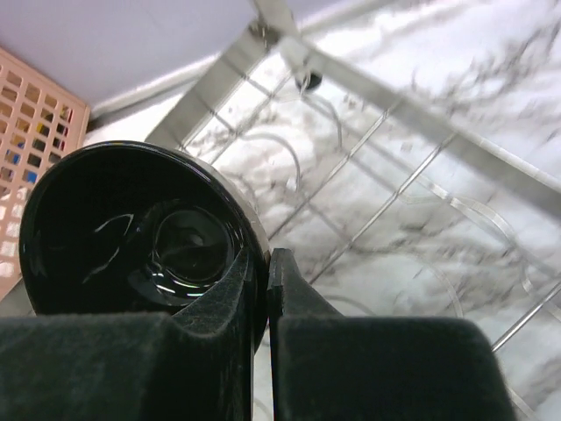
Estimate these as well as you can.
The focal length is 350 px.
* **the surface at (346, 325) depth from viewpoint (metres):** 0.034
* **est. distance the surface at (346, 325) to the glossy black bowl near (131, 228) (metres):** 0.169
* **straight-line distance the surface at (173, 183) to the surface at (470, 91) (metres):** 0.210
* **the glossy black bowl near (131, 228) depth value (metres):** 0.180
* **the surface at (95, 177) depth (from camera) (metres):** 0.153
